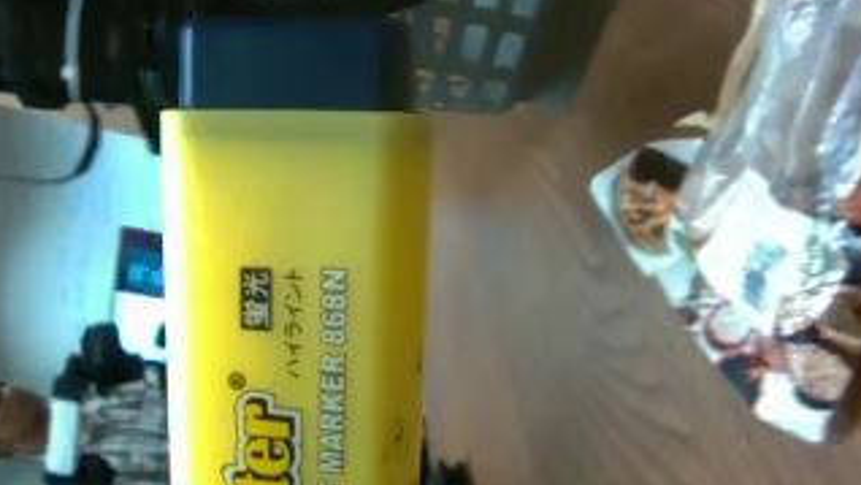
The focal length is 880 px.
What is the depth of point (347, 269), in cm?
7.8
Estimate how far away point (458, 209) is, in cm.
76.5
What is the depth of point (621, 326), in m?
0.42
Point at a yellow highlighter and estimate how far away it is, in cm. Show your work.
Pixel: (296, 185)
Endpoints: (174, 451), (418, 451)
Size in pixels = 418 - 174 = 244 px
Real size ~ 2.3 cm
Depth = focal length * real size / size in pixels = 880 * 2.3 / 244 = 8.3 cm
